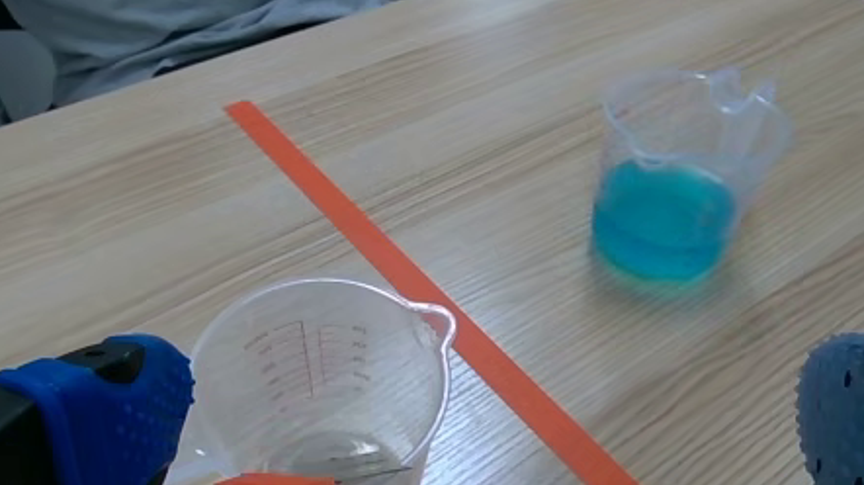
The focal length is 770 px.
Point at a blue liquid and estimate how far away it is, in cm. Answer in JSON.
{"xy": [659, 218], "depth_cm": 39.2}
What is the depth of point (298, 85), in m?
0.550
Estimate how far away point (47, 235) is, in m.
0.439
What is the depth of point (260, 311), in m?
0.297
